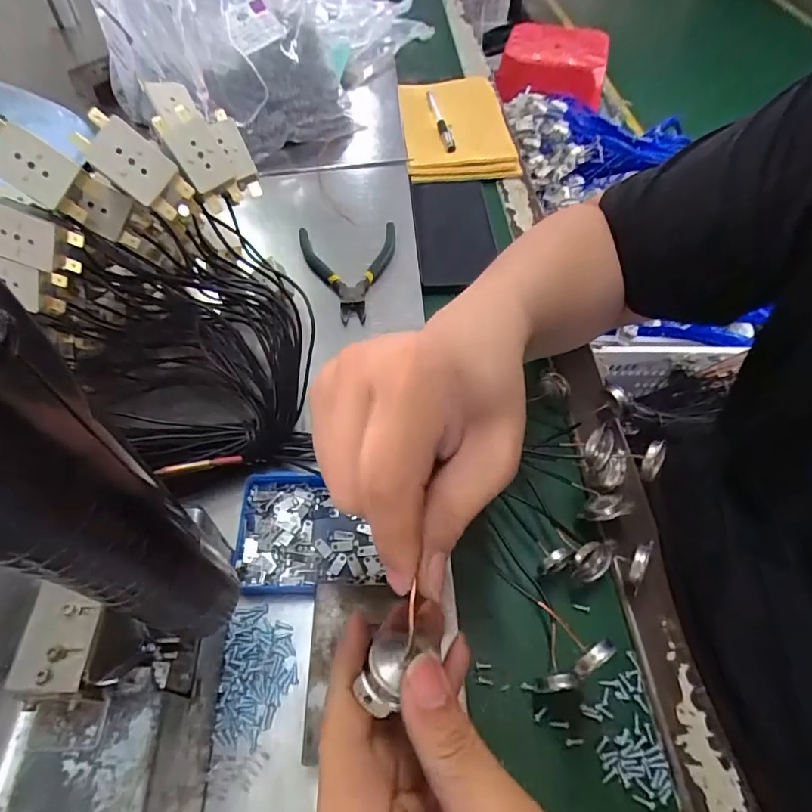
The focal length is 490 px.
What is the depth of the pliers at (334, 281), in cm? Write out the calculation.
Opposite edges: (300, 228), (363, 324)
Real size parallel to the image plane ≈ 10.1 cm
Size in pixels = √((363 - 300)² + (324 - 228)²) = 115 px
Depth = focal length · real size / size in pixels = 490 · 10.1 / 115 = 43.0 cm
